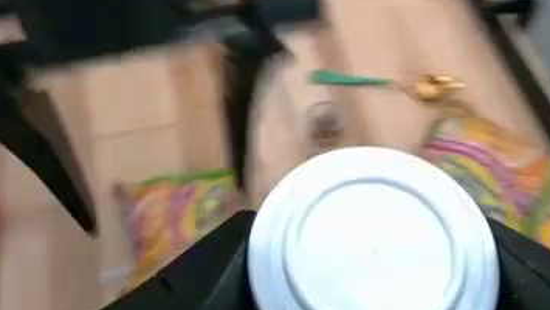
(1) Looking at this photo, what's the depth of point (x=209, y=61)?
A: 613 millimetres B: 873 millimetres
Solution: A
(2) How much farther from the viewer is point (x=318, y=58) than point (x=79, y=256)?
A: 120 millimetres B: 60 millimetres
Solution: A
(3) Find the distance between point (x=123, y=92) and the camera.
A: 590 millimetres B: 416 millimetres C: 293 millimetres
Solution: A
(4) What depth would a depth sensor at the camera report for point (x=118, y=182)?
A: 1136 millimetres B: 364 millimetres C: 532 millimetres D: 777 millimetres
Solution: C
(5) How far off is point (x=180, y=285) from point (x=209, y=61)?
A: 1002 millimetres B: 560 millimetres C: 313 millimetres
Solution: B
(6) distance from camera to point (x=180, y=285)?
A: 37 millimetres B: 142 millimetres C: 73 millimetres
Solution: C
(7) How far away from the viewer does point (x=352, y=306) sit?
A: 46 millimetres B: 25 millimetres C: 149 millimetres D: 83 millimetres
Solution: D
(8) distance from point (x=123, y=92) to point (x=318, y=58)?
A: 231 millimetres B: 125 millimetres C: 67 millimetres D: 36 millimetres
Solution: A
